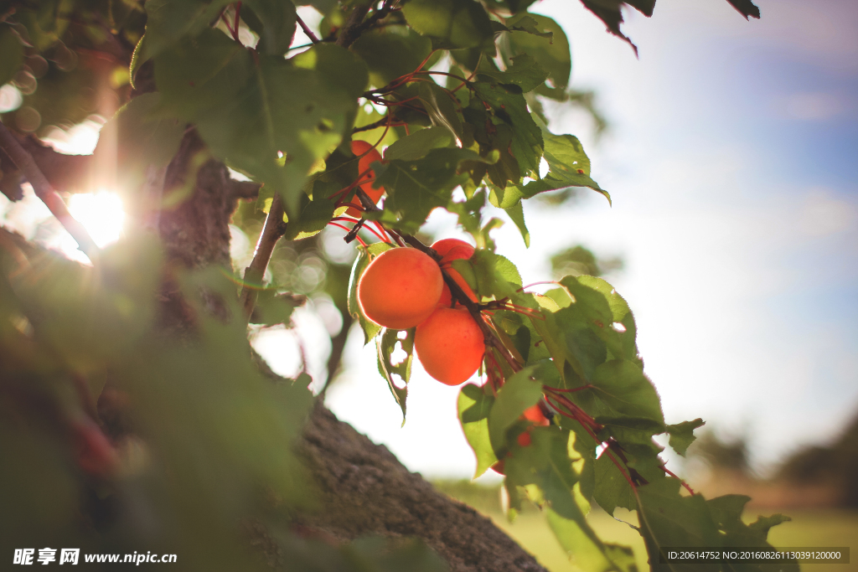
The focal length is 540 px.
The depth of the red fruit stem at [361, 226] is 0.282 m.
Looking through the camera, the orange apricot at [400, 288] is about 0.250 m away.
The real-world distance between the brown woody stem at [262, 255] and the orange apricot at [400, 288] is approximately 0.103 m.
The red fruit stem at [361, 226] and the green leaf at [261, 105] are 0.094 m apart.
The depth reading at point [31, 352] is 0.141 m.
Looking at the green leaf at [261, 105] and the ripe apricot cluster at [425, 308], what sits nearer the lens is the green leaf.
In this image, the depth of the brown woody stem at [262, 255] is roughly 0.310 m.
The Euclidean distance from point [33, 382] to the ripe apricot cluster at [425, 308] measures 0.156 m.
